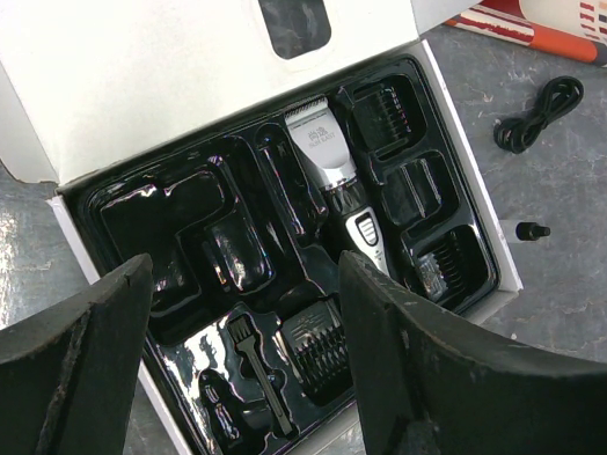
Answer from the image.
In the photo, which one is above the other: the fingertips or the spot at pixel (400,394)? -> The fingertips
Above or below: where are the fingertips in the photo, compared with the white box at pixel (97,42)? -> Below
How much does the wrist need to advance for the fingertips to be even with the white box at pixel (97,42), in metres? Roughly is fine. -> 0.13 metres
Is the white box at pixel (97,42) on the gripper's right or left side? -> Left
